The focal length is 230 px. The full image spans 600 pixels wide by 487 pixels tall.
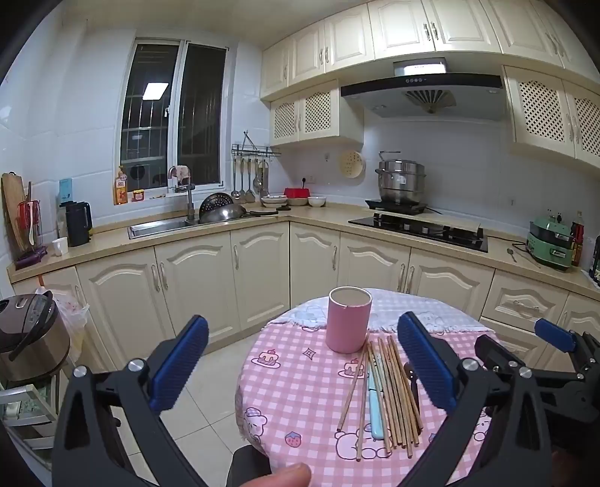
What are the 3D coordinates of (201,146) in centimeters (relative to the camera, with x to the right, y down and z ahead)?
(-78.9, -82.2, 156.0)

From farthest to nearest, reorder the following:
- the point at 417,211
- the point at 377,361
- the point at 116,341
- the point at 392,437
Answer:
the point at 417,211
the point at 116,341
the point at 377,361
the point at 392,437

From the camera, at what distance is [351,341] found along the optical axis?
0.401 metres

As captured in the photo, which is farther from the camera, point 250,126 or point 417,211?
point 250,126

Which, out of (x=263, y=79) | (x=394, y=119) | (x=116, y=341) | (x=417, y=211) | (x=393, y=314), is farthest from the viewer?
(x=263, y=79)

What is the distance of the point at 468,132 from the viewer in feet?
3.340

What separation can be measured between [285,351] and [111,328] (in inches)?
39.49

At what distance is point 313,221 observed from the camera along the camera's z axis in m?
1.348

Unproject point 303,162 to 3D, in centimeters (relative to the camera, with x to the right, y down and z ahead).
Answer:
(0.8, -83.1, 206.1)

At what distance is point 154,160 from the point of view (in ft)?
4.371

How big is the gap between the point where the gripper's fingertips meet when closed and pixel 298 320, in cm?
40.3

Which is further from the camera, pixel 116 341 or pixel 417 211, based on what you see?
pixel 417 211

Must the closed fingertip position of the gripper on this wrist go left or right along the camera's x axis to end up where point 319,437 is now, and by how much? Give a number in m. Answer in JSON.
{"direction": "right", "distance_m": 0.023}

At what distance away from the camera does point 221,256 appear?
1.202m

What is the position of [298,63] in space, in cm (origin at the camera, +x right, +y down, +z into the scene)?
(-2.7, -138.9, 129.1)

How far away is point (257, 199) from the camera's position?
1.931m

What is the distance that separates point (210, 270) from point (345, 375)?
99.8 centimetres

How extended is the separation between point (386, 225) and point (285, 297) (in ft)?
2.866

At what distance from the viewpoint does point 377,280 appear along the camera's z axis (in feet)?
3.662

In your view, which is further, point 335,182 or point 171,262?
point 335,182

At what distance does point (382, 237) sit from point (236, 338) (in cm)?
108.2

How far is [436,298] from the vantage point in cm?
89.9

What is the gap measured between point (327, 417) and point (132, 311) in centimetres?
106.2

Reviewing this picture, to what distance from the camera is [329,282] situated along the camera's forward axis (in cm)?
136.1

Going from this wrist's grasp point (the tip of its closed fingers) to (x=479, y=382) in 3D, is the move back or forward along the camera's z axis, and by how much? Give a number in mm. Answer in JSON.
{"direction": "back", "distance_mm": 77}

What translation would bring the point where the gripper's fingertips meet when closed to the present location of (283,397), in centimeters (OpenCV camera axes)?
(-2.9, 19.3, 17.5)

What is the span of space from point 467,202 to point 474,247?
508mm
